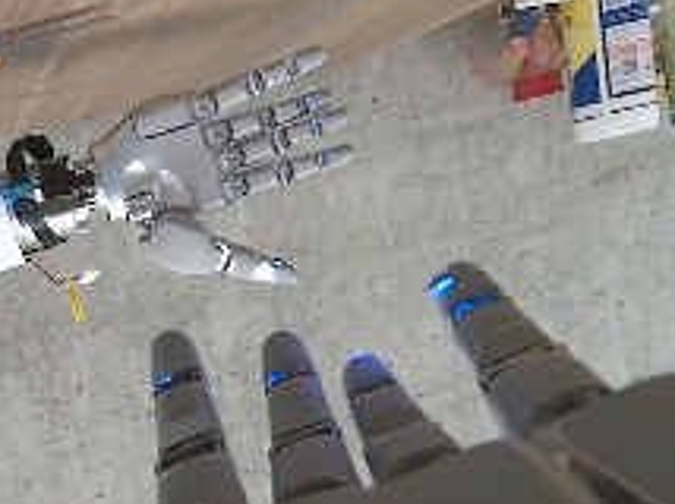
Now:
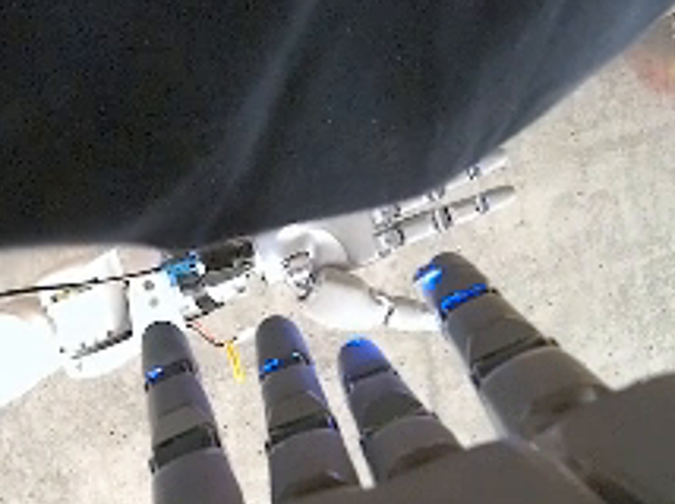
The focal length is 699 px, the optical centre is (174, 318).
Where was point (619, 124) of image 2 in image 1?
[455, 113]
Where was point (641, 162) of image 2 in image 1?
[472, 149]
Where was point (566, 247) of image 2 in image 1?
[405, 223]
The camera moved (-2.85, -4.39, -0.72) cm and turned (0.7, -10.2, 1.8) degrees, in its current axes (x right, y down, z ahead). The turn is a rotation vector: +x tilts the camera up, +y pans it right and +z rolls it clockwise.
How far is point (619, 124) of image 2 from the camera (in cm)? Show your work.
Match in image 1: (455, 113)
Lens distortion: small, but non-square pixels can throw off triangulation
Depth ≈ 106.3 cm
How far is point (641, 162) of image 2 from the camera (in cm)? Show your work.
Match in image 1: (472, 149)
Lens distortion: small, but non-square pixels can throw off triangulation
Depth ≈ 106.8 cm
